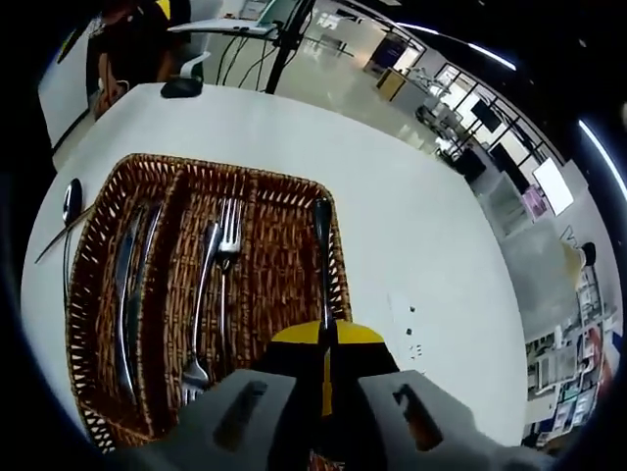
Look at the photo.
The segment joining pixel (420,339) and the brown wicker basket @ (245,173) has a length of 29.8 centimetres.
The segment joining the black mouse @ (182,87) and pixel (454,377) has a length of 73.0 centimetres.
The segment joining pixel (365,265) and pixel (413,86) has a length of 502.3 centimetres.
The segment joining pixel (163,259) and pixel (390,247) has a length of 28.4 centimetres.
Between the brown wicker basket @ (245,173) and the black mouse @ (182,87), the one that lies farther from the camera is the black mouse.
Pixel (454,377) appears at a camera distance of 21.7 centimetres.
